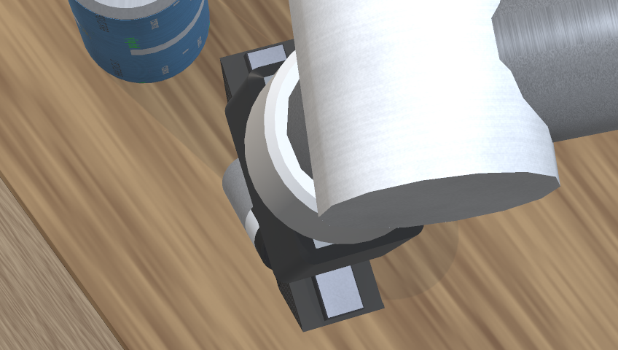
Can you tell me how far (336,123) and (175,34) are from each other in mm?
393

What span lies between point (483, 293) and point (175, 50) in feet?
0.637

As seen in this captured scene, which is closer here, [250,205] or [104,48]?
[250,205]

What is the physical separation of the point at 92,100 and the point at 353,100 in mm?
471

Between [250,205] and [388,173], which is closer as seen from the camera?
[388,173]

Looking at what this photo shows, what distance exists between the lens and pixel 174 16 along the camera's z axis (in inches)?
36.64

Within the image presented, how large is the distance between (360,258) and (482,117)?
18.6 cm

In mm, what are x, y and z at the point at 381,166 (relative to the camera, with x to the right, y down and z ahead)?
(20, -2, 561)

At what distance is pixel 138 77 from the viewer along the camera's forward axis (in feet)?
3.313

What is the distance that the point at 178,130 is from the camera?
3.348 ft

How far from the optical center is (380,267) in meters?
1.007

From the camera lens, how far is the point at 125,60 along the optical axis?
3.214 feet

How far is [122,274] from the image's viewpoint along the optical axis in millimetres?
1005

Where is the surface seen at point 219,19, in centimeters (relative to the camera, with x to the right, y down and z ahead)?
(-4.6, -7.9, 103.3)

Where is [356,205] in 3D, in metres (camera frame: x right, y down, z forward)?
(0.013, 0.009, 0.578)

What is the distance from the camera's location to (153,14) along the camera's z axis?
0.911 m

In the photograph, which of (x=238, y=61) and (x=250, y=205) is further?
(x=250, y=205)

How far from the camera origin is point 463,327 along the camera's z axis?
1.001 m

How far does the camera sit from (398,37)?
0.565m

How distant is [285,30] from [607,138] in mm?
172

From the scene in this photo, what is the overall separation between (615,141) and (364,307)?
0.978ft

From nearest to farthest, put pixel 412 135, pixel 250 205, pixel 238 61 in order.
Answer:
pixel 412 135
pixel 238 61
pixel 250 205

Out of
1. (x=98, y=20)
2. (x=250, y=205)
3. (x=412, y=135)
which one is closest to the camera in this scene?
(x=412, y=135)
